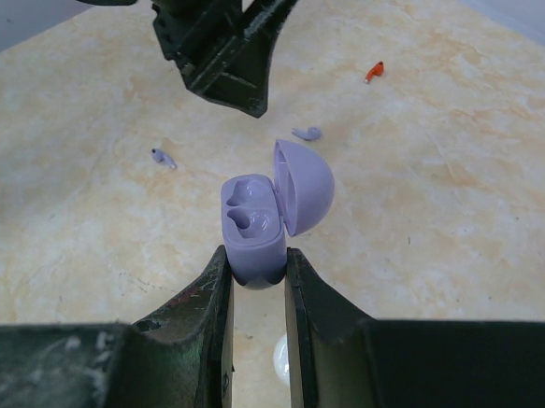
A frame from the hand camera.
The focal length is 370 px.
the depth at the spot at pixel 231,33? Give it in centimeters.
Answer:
22.8 centimeters
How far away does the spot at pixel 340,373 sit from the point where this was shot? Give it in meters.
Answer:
0.050 meters
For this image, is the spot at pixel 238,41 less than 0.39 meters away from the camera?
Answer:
Yes
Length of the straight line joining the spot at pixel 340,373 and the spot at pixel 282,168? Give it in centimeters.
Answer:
8.3 centimeters
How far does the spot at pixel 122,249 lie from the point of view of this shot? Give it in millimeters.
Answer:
367 millimeters
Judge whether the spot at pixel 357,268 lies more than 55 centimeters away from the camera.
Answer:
No
